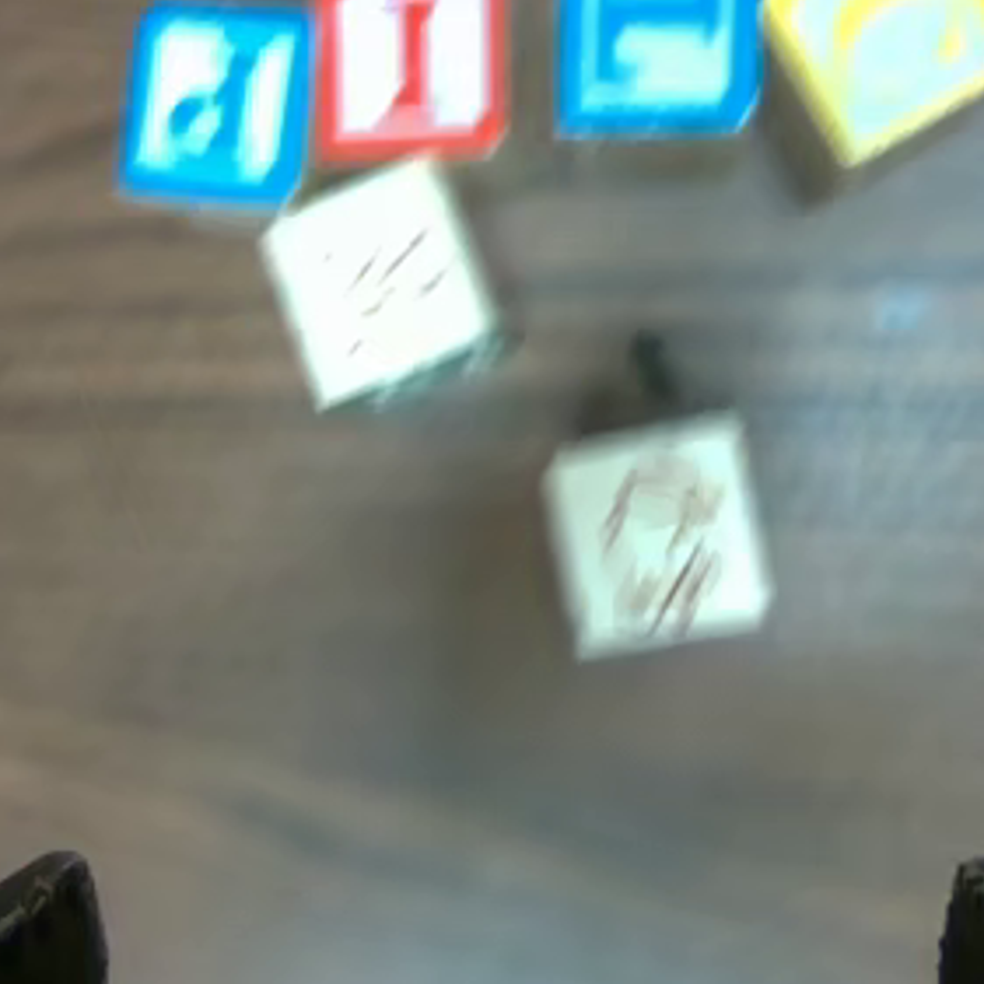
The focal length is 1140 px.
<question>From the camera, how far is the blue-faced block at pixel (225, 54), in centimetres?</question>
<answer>18.1 centimetres</answer>
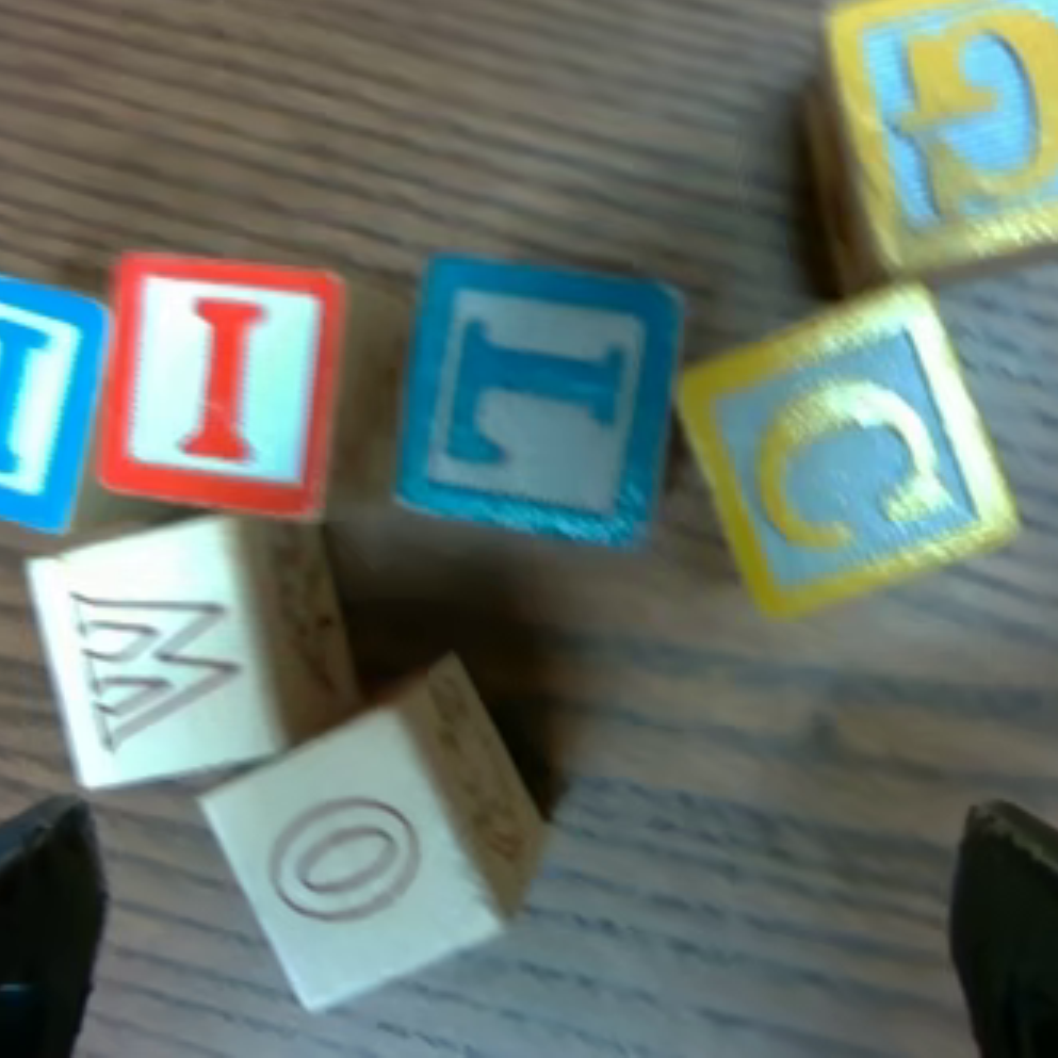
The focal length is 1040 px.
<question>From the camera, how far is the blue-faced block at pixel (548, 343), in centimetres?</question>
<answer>11.8 centimetres</answer>
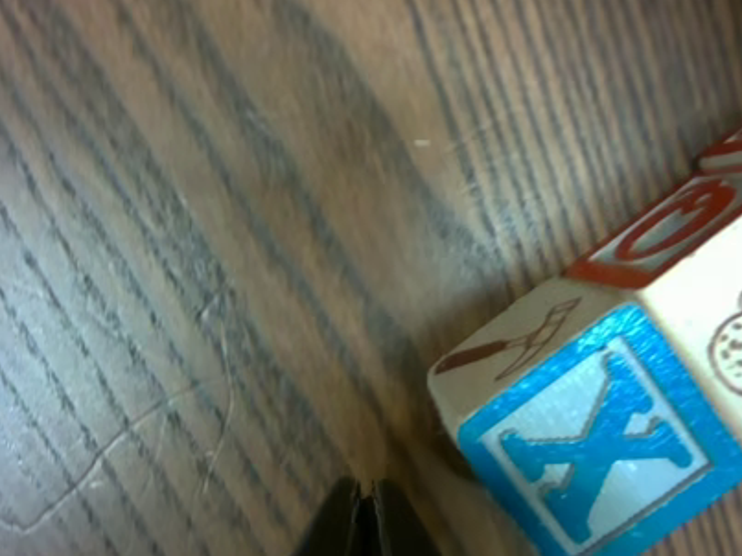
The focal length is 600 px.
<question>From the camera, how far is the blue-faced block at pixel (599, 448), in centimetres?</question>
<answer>7.8 centimetres</answer>
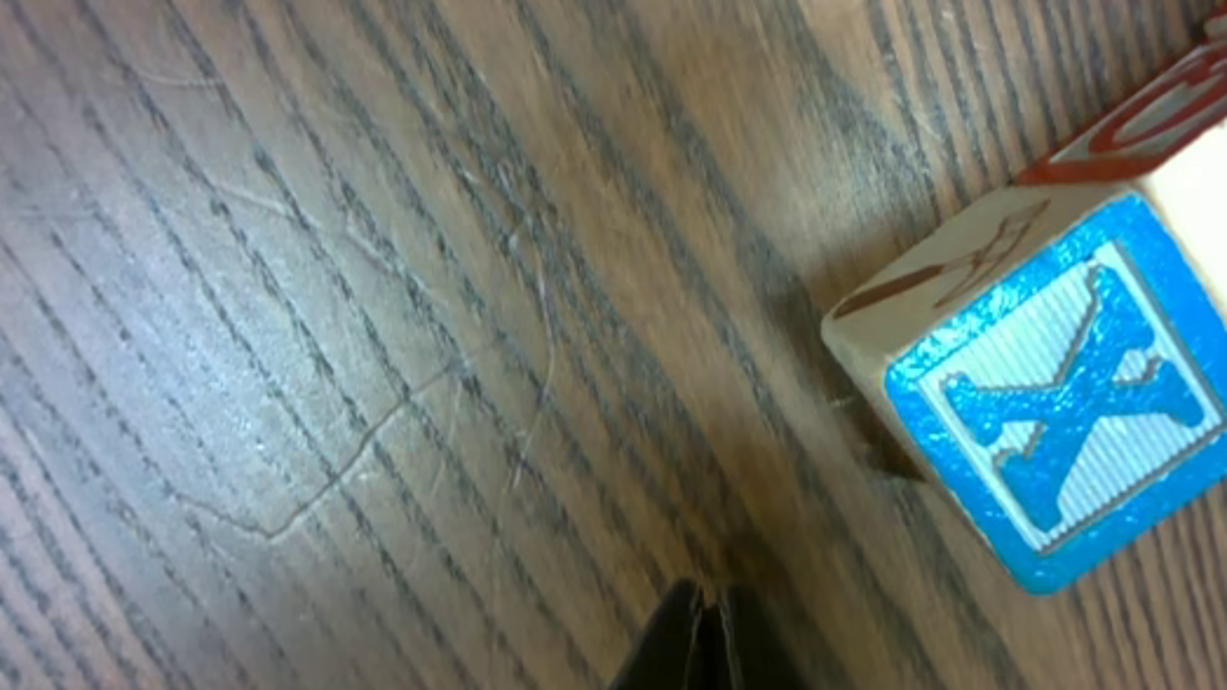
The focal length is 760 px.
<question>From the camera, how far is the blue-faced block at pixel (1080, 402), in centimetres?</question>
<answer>7.2 centimetres</answer>
